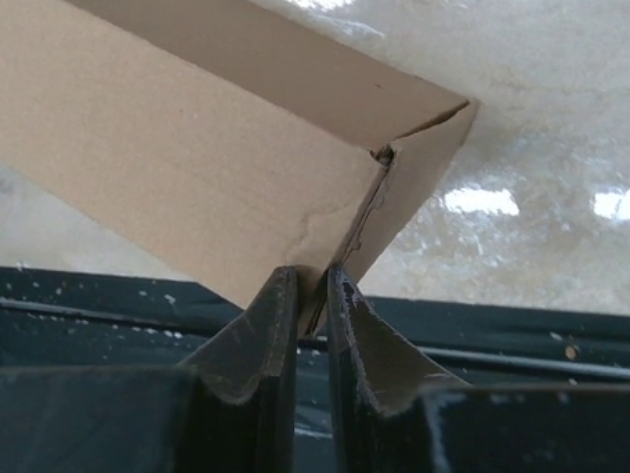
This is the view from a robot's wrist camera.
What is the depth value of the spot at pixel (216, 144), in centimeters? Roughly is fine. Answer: 15
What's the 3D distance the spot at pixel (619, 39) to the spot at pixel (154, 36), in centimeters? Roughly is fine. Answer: 22
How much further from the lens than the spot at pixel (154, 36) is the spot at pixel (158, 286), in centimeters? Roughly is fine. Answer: 26
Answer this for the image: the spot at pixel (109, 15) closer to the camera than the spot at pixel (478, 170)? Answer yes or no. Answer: Yes
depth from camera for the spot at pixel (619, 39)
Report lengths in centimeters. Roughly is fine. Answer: 26
